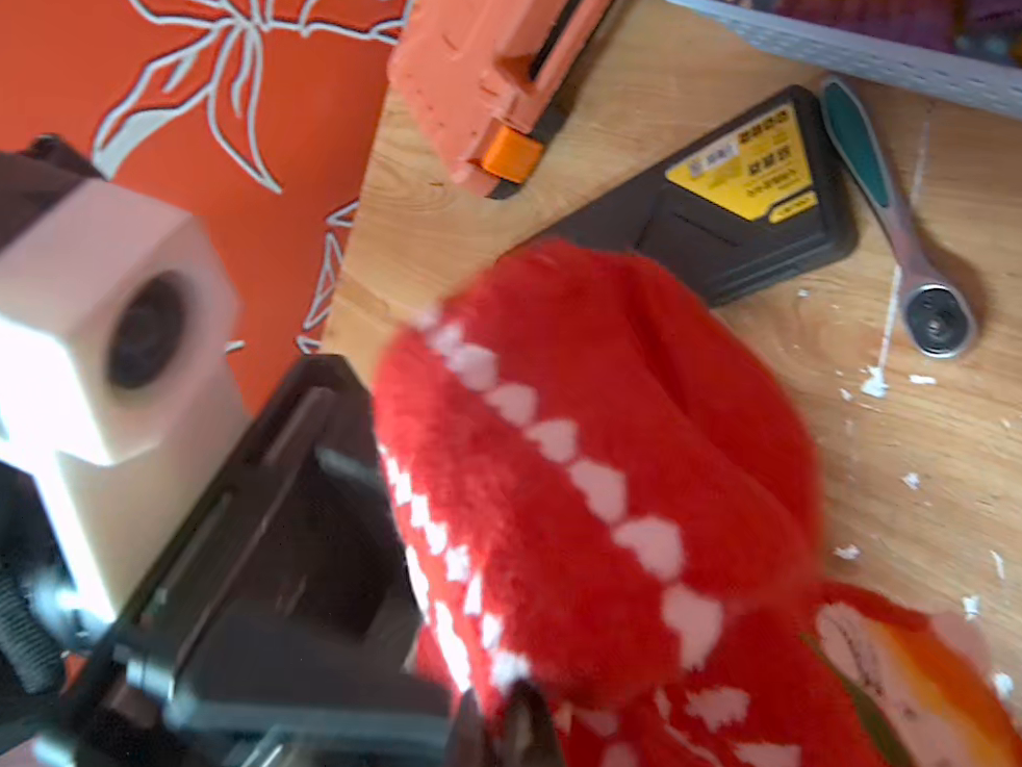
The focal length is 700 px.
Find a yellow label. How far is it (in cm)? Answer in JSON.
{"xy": [750, 169], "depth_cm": 37.9}
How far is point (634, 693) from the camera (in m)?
0.08
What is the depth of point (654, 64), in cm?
47.7
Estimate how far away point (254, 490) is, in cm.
14.9
